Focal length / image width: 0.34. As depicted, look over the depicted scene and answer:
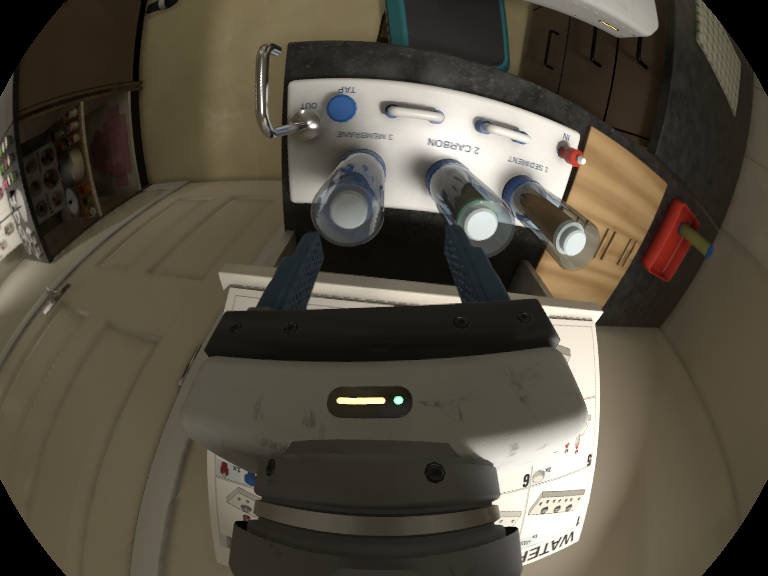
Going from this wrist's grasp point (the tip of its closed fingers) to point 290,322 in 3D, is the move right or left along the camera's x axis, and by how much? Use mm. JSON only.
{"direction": "left", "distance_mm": 28}

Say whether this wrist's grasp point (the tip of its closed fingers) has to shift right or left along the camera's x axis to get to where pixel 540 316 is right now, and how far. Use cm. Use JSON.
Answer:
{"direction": "right", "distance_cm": 5.0}

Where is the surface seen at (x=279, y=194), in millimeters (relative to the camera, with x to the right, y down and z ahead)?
(-444, -398, 990)

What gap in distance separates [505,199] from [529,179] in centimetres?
4.4

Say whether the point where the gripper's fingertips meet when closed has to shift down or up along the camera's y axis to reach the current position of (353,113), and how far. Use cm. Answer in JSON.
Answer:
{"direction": "up", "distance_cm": 15.4}

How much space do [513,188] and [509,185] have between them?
1.3 centimetres

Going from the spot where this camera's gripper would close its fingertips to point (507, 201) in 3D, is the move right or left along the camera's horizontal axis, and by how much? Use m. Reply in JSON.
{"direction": "right", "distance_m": 0.163}

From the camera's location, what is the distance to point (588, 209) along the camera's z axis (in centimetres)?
34.7

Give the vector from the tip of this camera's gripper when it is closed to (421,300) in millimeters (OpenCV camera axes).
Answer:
(35, 41, 73)

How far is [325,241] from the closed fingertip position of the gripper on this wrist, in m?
0.28

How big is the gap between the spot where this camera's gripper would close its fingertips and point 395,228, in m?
0.25

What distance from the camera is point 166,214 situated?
2.603ft

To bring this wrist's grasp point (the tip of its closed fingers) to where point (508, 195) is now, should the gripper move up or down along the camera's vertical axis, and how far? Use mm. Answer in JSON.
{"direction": "up", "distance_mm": 91}

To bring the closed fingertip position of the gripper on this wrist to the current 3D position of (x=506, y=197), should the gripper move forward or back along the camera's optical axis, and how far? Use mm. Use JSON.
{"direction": "forward", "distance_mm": 141}

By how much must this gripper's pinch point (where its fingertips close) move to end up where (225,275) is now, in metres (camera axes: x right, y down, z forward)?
(-0.152, 0.018, 0.056)

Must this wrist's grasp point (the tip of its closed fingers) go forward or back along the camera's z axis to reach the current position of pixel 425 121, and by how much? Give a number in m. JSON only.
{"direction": "forward", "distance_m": 0.099}

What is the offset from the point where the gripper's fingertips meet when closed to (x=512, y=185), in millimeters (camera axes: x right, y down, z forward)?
(168, -104, 129)

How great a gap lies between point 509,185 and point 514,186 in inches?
0.51

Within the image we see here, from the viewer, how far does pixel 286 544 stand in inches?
0.99

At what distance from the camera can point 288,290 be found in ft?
0.36
